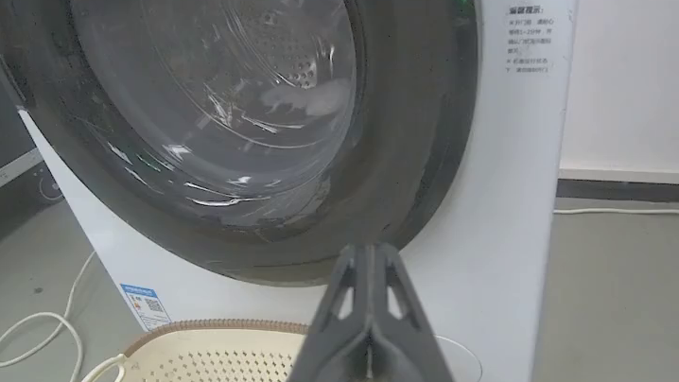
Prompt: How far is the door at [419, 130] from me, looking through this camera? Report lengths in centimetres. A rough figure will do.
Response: about 35 cm

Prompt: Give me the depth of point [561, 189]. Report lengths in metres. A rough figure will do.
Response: about 0.94 m

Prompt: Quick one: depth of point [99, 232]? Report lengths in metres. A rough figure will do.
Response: about 0.65 m

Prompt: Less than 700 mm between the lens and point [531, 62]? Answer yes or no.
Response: yes

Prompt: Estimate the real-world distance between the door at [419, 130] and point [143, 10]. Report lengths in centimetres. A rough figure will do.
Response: about 31 cm

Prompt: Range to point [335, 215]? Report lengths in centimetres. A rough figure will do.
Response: about 42 cm

